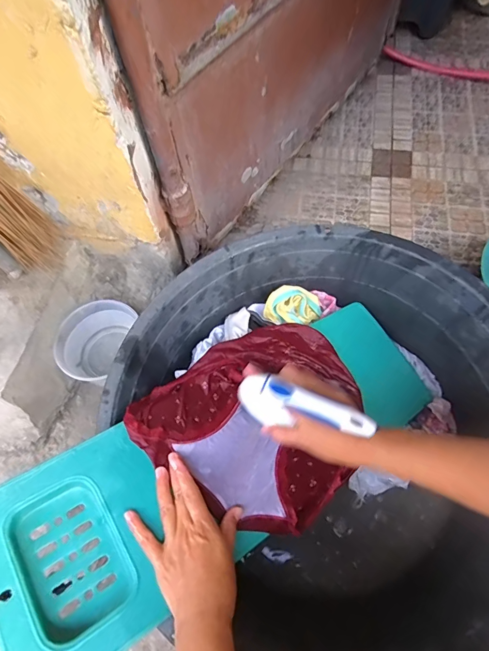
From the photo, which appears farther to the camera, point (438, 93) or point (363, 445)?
point (438, 93)

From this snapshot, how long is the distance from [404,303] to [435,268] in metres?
0.083

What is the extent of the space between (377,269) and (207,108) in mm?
358

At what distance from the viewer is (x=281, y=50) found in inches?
26.74

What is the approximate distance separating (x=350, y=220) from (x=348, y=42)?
0.403 meters

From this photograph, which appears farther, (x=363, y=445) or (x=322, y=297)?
(x=322, y=297)

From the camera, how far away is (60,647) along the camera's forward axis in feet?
1.140

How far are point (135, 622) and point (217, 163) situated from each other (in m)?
0.651

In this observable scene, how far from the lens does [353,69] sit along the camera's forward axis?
39.11 inches

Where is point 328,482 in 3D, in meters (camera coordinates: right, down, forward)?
(0.105, 0.196, 0.485)

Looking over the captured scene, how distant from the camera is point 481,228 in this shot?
0.843 meters

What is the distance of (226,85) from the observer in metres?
0.601

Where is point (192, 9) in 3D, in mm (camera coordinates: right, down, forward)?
(-64, -390, 479)

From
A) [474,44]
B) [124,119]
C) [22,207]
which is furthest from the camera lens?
[474,44]

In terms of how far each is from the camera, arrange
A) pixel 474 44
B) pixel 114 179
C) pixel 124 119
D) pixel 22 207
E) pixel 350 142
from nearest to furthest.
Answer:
1. pixel 124 119
2. pixel 114 179
3. pixel 22 207
4. pixel 350 142
5. pixel 474 44

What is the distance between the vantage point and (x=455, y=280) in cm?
54.8

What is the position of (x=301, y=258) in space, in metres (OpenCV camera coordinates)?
(0.091, -0.107, 0.621)

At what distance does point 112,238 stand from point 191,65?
0.300 m

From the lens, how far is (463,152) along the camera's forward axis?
969 mm

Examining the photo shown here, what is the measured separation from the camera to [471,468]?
33.7 cm

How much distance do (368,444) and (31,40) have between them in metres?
0.541

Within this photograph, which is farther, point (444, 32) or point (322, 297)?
point (444, 32)

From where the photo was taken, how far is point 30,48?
1.338ft
